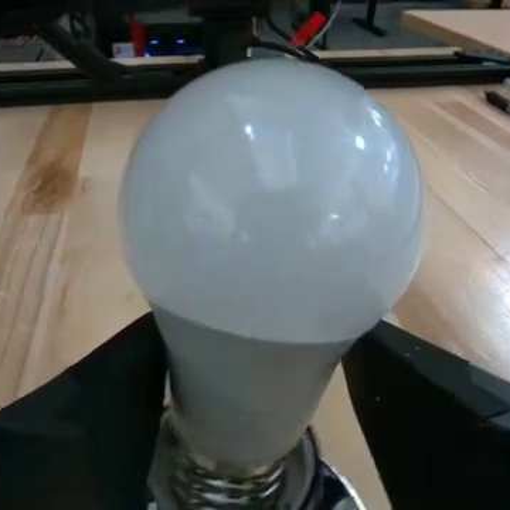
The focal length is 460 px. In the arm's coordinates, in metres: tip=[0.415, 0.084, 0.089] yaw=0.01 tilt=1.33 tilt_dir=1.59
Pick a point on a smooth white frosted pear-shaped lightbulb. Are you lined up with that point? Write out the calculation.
Smooth white frosted pear-shaped lightbulb: pixel (271, 186)
Where the gripper would land if lowered straight down: (271, 330)
Offset right in the picture ≈ -0.004 m
Offset up in the picture ≈ -0.025 m, after correcting for the viewing angle (in raw pixels, the point is above the landing spot)
Picture right, in the arm's axes = (cos(yaw), sin(yaw)) = (cos(0.01), sin(0.01)) = (1.000, 0.010)
Picture up, in the arm's axes = (-sin(yaw), cos(yaw)) = (-0.010, 1.000)
Move = offset right × picture right + offset up × picture up = -0.004 × (1.000, 0.010) + (-0.025) × (-0.010, 1.000) = (-0.004, -0.025) m
New position = tip + move = (0.415, 0.084) + (-0.004, -0.025) = (0.411, 0.059) m
Length of the move = √((-0.004)² + (-0.025)²) = 0.025 m
Lined up (within 0.02 m)? 0.025 ≥ 0.02, so no
